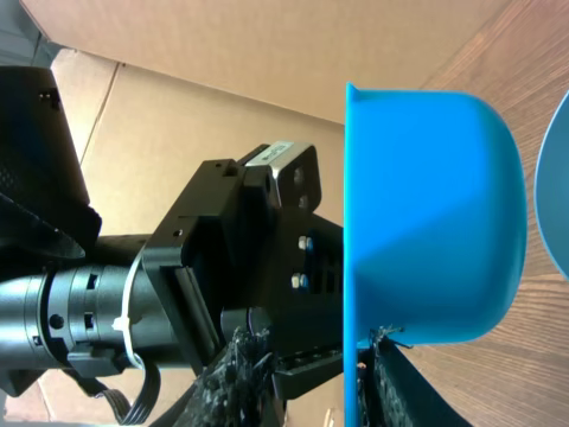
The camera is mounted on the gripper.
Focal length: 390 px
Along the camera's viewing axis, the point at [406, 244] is 84 mm out.
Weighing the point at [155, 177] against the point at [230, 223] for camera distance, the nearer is the point at [230, 223].
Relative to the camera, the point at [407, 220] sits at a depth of 84 mm.
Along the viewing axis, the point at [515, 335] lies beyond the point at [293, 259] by 232 mm.
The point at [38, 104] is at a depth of 152 mm.
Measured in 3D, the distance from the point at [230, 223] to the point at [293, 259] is 26 mm.
